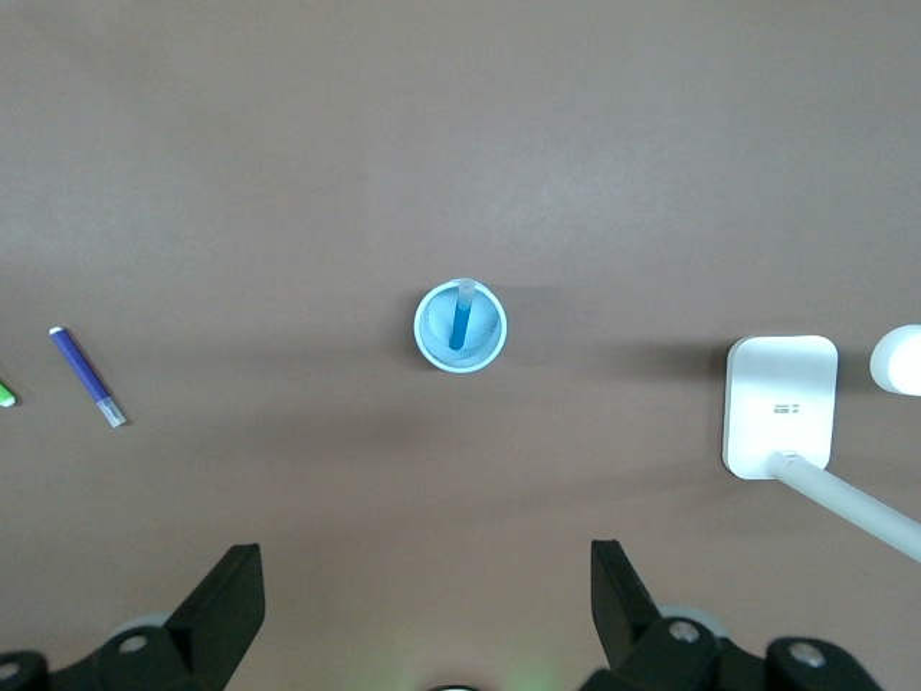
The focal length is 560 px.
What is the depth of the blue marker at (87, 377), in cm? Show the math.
Actual span ≈ 13.3 cm
Opposite edges: (54, 327), (120, 425)
Span in pixels = √((120 - 54)² + (425 - 327)²) = 118 px
Distance from the camera = focal length · actual span / span in pixels = 560 · 13.3 / 118 = 63.1 cm
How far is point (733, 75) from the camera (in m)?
0.588
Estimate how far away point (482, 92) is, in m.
0.595
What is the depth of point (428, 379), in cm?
64.7
